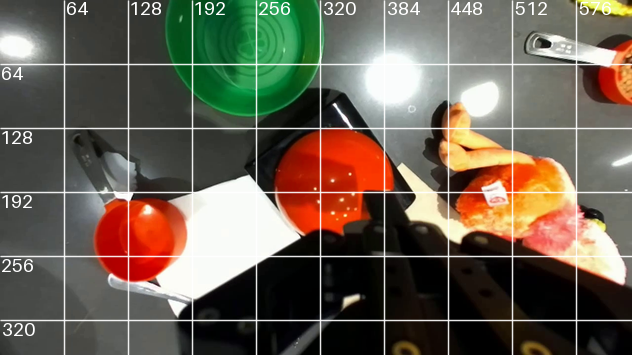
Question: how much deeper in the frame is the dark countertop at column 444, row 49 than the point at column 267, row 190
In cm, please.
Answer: 4.8 centimeters

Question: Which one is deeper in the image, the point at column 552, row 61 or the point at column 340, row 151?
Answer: the point at column 552, row 61

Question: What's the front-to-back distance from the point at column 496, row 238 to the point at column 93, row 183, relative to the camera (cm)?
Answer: 20.3 centimeters

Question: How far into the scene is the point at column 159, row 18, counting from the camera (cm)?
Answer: 31.3 centimeters

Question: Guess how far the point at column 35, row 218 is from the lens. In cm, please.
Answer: 35.5 centimeters

